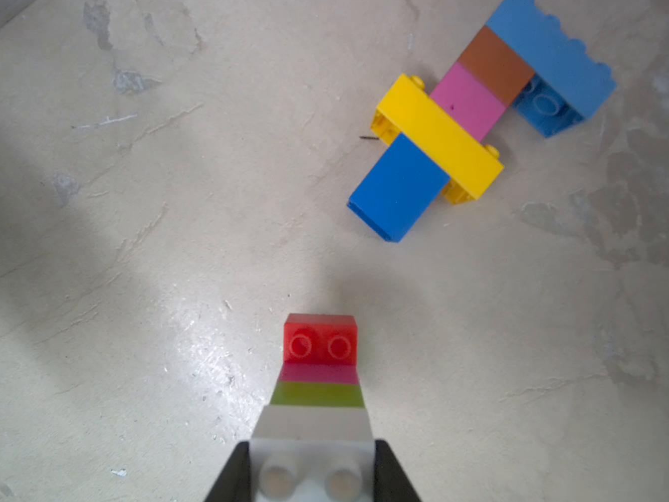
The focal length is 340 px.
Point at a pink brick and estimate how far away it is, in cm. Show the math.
Location: (464, 98)
Edge pixels: (442, 79), (493, 125)
Span in pixels = sqrt((493 - 442)^2 + (125 - 79)^2) = 69 px
Real span ≈ 3.1 cm
Depth = focal length * real span / span in pixels = 340 * 3.1 / 69 = 15.3 cm
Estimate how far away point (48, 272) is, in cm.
20.7
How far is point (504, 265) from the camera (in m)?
0.195
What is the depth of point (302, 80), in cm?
19.2
